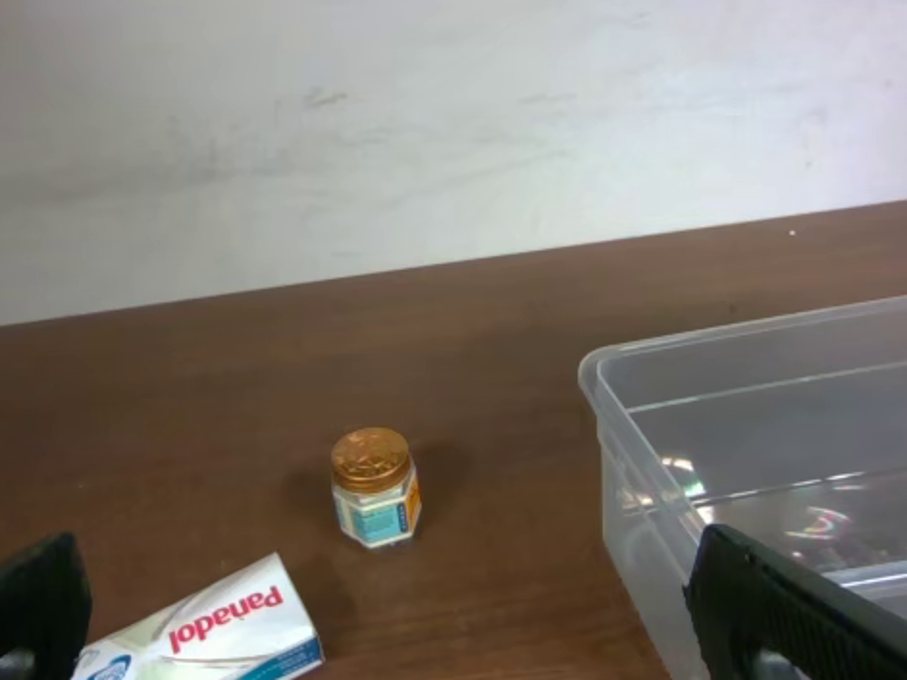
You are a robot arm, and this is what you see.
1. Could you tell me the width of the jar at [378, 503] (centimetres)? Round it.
4 cm.
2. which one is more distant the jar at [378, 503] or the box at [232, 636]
The jar.
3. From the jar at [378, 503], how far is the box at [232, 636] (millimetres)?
88 mm.
